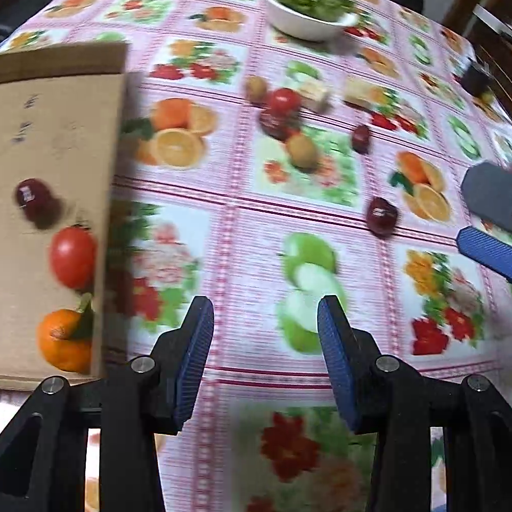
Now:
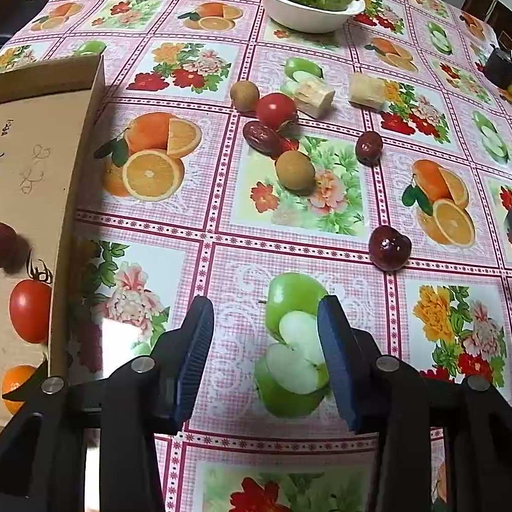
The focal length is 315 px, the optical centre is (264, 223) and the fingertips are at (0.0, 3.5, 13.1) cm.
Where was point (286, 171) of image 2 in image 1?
[294, 152]
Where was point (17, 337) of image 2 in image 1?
[57, 284]
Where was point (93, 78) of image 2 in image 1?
[117, 63]
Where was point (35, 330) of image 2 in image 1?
[79, 274]
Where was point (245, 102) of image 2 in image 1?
[257, 94]
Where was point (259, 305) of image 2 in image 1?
[277, 257]
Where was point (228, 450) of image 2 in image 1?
[257, 386]
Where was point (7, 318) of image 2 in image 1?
[45, 266]
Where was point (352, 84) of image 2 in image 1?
[345, 86]
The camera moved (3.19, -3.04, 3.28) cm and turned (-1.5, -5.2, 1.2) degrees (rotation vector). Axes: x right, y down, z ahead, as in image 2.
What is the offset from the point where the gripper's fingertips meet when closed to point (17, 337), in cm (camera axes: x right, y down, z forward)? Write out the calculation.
In image 1: (57, 284)
Lens distortion: too large to triangulate
Estimated depth ≈ 13.6 cm
Right of the camera ≈ -14.8 cm
Down from the camera ≈ 6.9 cm
From the fingertips = (right, down, depth) - fingertips = (-14.8, 6.9, 13.6) - (0.0, 3.5, 13.1) = (-14.8, 3.4, 0.5) cm
Between the fingers? no
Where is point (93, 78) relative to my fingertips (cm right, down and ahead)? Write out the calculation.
In image 1: (117, 63)
Lens distortion: too large to triangulate
Estimated depth ≈ 24.0 cm
Right of the camera ≈ -16.0 cm
Down from the camera ≈ -13.5 cm
From the fingertips = (right, down, depth) - fingertips = (-16.0, -13.5, 24.0) - (0.0, 3.5, 13.1) = (-16.0, -17.0, 10.9) cm
Between the fingers? no
